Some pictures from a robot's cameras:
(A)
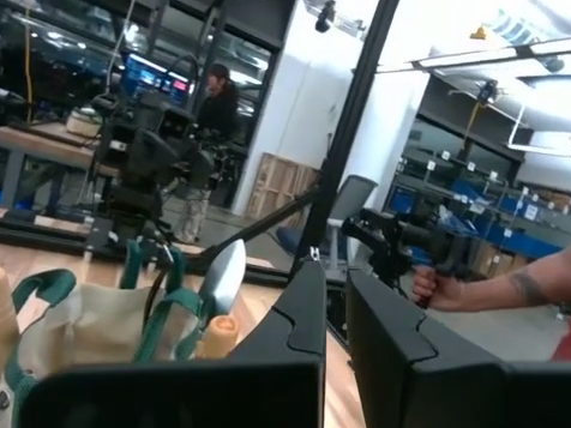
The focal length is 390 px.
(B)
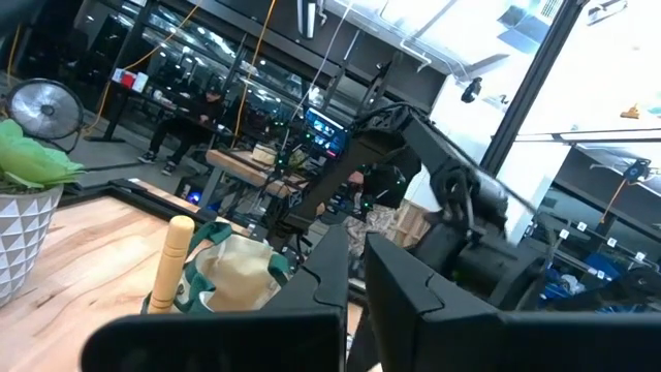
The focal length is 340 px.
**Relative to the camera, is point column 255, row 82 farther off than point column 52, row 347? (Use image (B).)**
Yes.

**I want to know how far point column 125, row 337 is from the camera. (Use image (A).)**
299 mm.

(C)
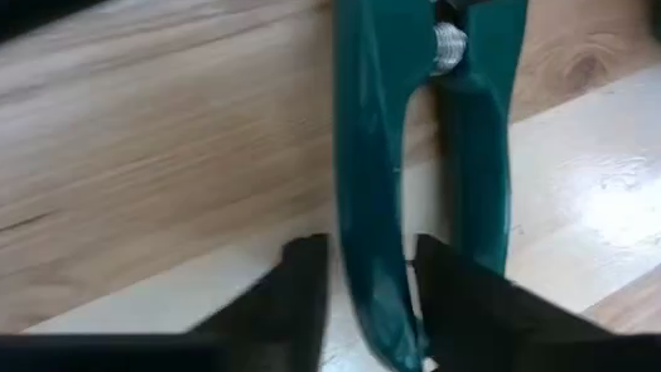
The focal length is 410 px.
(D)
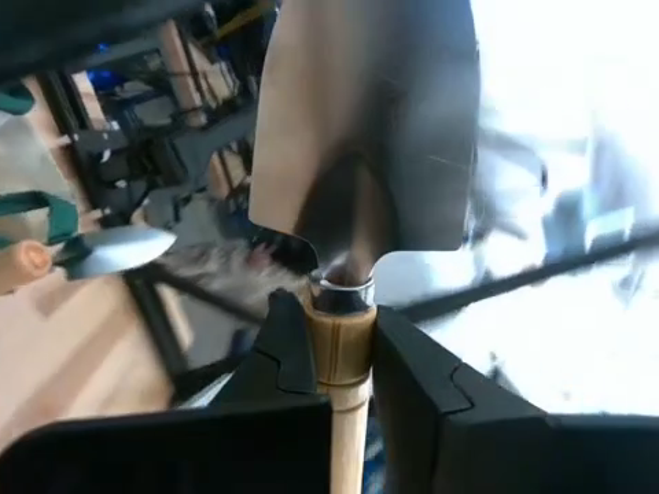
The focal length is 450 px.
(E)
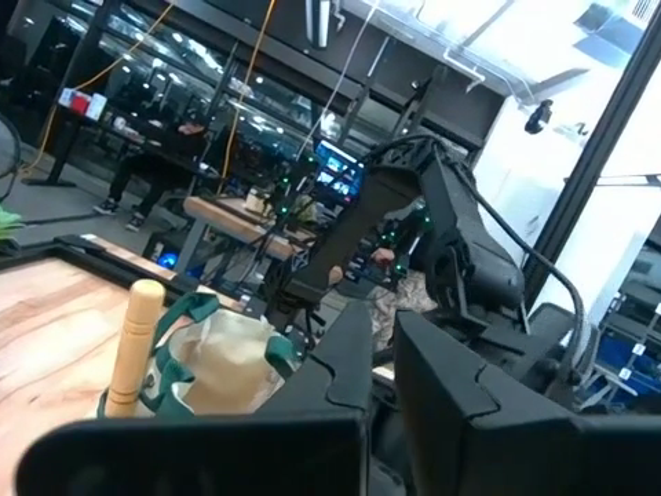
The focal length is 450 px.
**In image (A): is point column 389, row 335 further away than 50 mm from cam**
Yes.

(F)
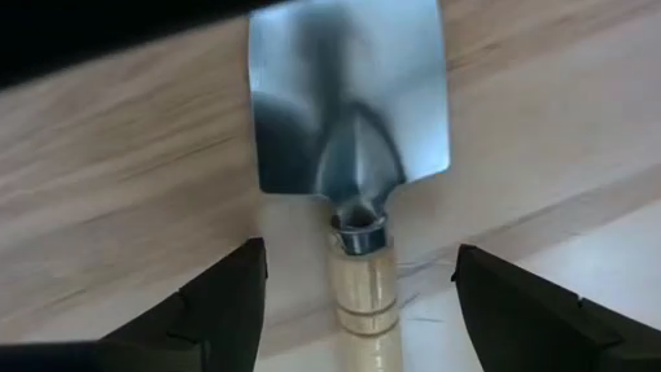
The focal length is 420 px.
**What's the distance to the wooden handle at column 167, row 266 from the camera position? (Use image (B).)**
328 mm.

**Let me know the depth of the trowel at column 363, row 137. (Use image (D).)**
103 mm.

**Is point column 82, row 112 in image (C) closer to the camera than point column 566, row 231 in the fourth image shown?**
Yes.

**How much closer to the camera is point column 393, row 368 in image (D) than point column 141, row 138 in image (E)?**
3794 mm.

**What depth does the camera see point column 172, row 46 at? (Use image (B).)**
3953 mm.

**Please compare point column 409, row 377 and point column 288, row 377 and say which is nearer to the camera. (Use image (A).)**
Point column 288, row 377.

